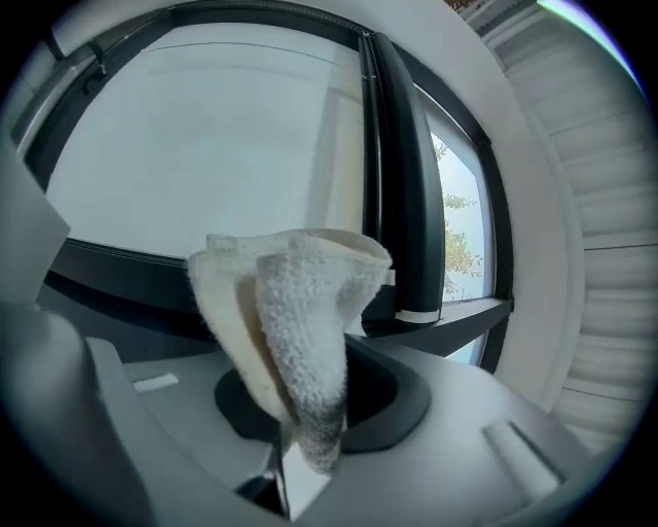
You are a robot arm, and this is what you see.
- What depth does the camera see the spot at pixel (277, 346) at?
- 6.1 centimetres
